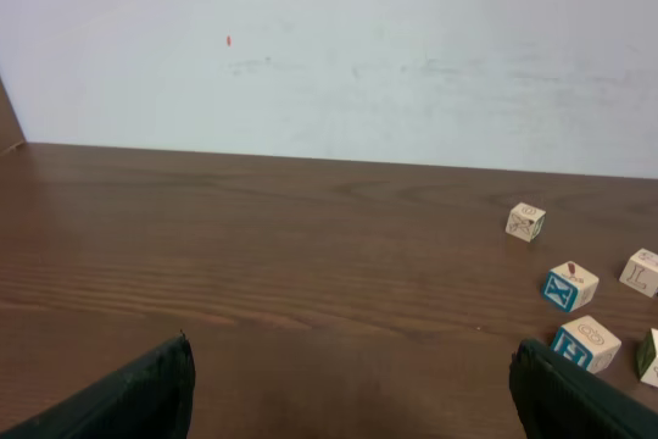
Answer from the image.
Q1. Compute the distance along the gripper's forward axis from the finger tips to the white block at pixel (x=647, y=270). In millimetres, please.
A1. 238 millimetres

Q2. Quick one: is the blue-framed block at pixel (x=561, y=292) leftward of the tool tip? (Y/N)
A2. N

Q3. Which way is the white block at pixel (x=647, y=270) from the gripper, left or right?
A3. right

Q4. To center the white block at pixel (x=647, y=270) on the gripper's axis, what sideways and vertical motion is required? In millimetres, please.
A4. right by 275 millimetres / down by 130 millimetres

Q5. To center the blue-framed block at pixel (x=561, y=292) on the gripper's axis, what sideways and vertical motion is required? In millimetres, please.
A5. right by 184 millimetres / down by 138 millimetres

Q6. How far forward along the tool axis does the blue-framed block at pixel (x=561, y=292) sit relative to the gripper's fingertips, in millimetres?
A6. 215 millimetres

